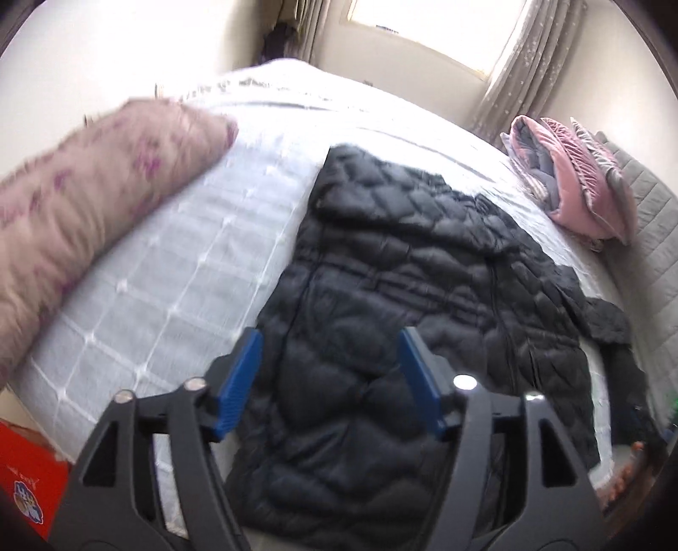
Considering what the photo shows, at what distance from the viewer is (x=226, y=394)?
6.9cm

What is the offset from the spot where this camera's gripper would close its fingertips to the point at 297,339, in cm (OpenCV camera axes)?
(-2.7, 2.8, 9.0)

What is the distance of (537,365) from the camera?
255 mm

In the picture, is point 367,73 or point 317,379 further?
point 367,73

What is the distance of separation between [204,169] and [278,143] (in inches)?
7.20

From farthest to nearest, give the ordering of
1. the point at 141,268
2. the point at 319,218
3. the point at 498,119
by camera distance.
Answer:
the point at 498,119 > the point at 319,218 > the point at 141,268

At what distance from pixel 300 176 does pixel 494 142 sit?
7.769ft

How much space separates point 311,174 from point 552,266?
0.566 metres

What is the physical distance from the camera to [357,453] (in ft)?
0.552

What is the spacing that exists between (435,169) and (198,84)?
0.884 m

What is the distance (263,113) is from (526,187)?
1133 mm

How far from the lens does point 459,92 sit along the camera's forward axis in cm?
181.1

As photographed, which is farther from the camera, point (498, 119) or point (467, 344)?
point (498, 119)

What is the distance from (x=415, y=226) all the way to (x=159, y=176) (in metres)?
0.356

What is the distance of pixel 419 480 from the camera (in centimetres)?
15.0

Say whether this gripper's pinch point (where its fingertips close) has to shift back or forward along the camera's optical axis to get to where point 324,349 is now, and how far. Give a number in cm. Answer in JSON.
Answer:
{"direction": "forward", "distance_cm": 8.9}

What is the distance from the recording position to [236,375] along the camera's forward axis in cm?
8.0

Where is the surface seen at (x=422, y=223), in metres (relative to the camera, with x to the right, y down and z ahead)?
(0.130, -0.062, 0.343)

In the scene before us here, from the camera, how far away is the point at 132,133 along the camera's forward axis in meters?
0.243

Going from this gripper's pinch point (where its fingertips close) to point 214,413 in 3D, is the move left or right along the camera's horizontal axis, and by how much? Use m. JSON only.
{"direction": "left", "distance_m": 0.034}

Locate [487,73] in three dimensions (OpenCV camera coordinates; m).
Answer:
(1.474, -1.801, 1.571)

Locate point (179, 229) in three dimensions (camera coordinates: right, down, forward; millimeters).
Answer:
(-192, -49, 295)

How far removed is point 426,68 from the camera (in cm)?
175.1

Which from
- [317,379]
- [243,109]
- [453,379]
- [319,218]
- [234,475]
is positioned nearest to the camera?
[453,379]

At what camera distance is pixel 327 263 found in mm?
288

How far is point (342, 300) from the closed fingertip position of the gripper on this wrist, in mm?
126
